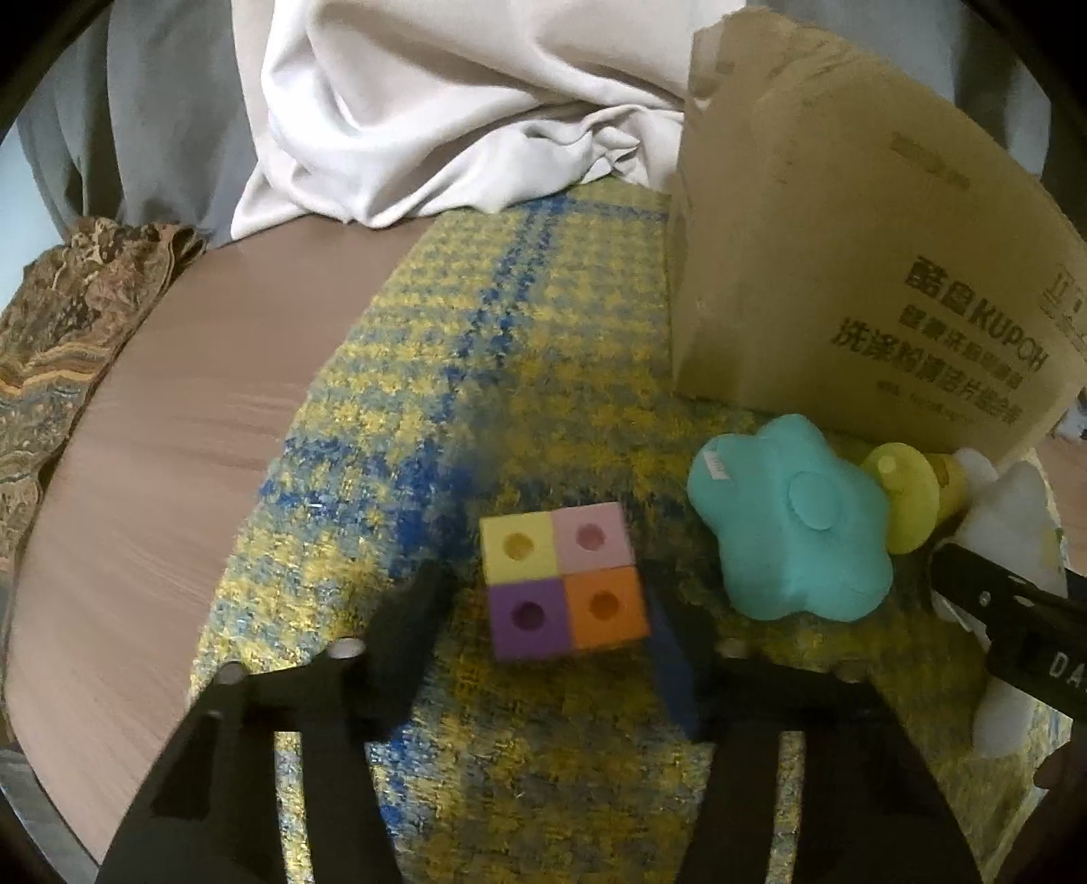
Someone behind the camera is looking at the four-coloured cube @ 560,575. Which way should they turn their head to see the teal flower-shaped plush, left or right? right
Panning which way, left or right, would carry the teal flower-shaped plush out of view before it ever reaches the centre? left
If the cardboard box @ 869,271 gets towed away from the middle of the image, which side goes last, left or right? left
